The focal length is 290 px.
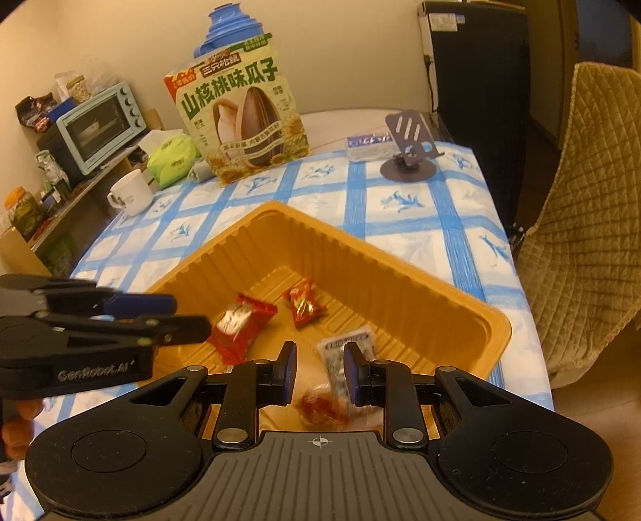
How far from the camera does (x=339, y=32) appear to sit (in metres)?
0.806

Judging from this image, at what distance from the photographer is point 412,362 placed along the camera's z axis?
22.8cm

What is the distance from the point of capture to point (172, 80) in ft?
1.202

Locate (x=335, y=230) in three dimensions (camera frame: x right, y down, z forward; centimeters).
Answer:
(1.4, -4.2, 26.2)

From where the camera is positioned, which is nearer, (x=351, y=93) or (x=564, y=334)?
(x=564, y=334)

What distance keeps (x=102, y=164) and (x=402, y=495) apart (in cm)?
142.6

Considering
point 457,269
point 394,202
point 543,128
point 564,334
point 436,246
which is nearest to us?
point 457,269

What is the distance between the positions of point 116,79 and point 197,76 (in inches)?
45.54

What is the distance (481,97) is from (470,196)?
0.536 metres

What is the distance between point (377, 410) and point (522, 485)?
163mm

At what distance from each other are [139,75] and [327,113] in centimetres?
103.3

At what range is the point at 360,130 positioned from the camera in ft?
1.895

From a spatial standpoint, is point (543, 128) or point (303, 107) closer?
point (303, 107)

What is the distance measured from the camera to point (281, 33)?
83.2 centimetres

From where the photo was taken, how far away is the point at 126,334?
0.114 meters

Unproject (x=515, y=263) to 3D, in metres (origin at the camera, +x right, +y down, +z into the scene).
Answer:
(0.501, -0.036, 0.648)

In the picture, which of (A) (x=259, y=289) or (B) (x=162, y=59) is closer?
(A) (x=259, y=289)

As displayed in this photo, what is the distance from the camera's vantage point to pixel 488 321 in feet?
0.549

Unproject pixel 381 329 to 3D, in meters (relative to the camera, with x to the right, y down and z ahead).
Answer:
(0.054, 0.045, 0.255)

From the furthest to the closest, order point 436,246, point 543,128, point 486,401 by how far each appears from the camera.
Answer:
point 543,128
point 436,246
point 486,401

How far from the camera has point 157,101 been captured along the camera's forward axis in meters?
1.093

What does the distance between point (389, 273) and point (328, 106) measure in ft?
3.470

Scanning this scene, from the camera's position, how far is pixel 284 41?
85.5 cm
